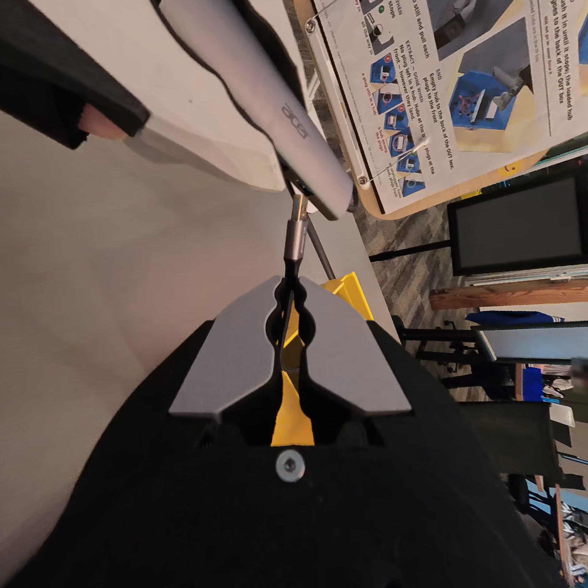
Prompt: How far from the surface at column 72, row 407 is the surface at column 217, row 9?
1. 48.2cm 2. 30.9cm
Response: 2

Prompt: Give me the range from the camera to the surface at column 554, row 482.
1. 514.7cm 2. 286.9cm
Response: 2

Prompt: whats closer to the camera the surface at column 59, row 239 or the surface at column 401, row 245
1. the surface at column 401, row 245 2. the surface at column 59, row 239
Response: 2

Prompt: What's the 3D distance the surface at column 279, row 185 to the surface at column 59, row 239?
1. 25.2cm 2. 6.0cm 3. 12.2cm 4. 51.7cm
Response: 1

